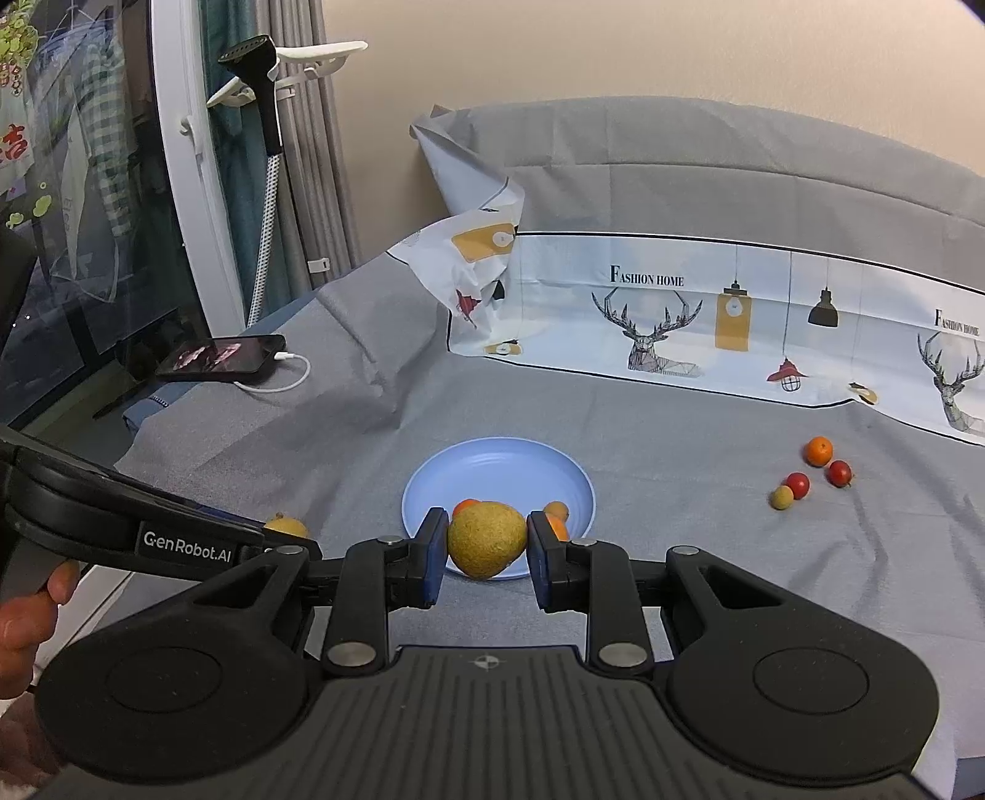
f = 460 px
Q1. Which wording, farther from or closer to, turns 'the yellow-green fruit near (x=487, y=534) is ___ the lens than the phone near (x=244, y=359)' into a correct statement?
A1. closer to

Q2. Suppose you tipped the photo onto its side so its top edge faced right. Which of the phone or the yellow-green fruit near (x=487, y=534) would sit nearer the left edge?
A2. the yellow-green fruit

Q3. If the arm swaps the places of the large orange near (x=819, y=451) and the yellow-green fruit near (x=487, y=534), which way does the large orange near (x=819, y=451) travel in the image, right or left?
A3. left

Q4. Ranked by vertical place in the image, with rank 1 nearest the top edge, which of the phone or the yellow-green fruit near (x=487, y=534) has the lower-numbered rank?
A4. the phone

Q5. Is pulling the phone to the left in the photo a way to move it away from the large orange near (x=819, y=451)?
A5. yes

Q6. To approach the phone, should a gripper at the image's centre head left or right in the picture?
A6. left

